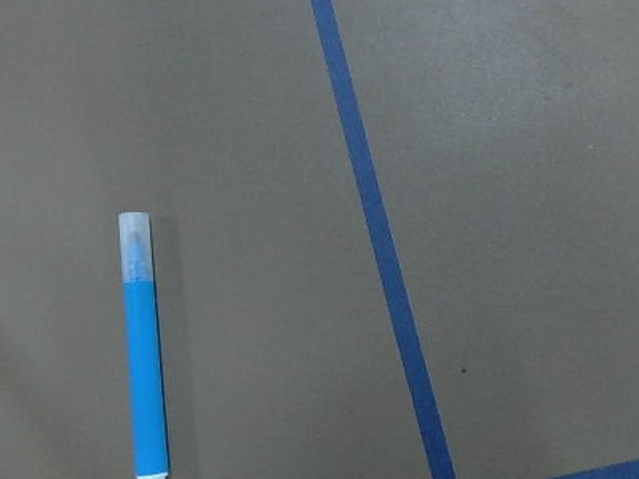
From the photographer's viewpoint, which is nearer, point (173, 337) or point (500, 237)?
point (500, 237)

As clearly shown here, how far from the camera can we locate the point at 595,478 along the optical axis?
0.313 meters

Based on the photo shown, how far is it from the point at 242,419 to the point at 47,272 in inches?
5.20

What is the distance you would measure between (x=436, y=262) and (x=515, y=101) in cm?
8.4

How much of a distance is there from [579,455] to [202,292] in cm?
18.8

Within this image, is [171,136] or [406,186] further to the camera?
[171,136]

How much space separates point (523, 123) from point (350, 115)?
8.2cm

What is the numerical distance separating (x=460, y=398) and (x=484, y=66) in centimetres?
15.6

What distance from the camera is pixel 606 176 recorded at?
13.09 inches

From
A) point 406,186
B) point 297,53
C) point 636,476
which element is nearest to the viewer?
point 636,476

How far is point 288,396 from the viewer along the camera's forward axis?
347 millimetres

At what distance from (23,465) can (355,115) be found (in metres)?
0.244

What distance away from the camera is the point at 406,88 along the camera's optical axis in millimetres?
360

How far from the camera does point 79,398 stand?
370 millimetres

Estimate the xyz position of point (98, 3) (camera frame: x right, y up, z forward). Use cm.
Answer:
(-12.2, 13.0, 40.6)

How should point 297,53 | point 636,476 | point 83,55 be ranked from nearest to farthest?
point 636,476 < point 297,53 < point 83,55

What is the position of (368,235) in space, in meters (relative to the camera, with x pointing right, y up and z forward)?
(0.023, 0.002, 0.352)

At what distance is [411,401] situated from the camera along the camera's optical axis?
1.098 ft

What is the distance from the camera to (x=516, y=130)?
1.130 ft

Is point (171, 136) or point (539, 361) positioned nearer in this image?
point (539, 361)

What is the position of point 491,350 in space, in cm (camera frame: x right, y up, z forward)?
(7.7, -5.0, 33.1)

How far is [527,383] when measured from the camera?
32.5 cm

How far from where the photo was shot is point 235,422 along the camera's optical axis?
0.351 m
